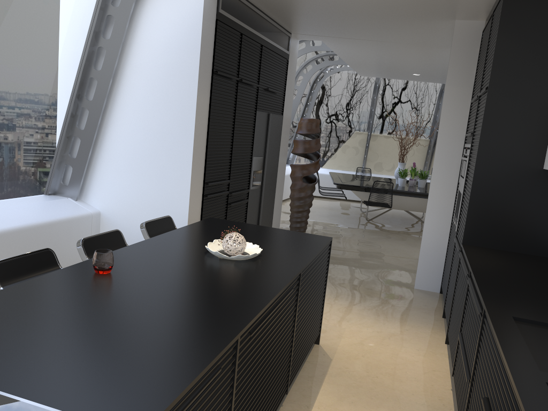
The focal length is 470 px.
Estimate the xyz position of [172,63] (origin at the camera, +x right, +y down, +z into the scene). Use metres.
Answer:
(-0.92, -1.28, 4.28)

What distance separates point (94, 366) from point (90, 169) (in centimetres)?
363

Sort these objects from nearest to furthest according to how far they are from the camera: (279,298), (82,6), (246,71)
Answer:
(279,298)
(82,6)
(246,71)

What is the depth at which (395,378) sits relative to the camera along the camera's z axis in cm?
329

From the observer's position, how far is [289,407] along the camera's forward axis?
281cm

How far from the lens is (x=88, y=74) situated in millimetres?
4481

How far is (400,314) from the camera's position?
4510 millimetres

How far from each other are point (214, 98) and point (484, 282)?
9.64ft

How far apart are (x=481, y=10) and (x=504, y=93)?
1346 millimetres

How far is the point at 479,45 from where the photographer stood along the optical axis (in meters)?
4.86

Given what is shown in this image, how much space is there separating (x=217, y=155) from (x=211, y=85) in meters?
0.72

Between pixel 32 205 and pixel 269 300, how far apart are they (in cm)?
305

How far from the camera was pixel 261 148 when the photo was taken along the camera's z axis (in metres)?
5.96

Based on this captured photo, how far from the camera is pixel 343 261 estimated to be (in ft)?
20.3

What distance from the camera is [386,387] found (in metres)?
3.16

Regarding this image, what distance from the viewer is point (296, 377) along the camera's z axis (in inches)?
124

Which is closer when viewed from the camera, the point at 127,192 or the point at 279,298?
the point at 279,298

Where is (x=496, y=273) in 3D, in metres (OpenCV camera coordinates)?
(1.41, 0.43, 2.99)

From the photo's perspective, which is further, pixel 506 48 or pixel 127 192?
pixel 127 192

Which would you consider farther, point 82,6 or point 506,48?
point 82,6

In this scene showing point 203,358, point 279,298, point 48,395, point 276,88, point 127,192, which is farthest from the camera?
point 276,88

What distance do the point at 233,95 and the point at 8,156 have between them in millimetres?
2190

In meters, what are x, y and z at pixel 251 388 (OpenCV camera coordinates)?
(-0.10, 0.80, 2.07)
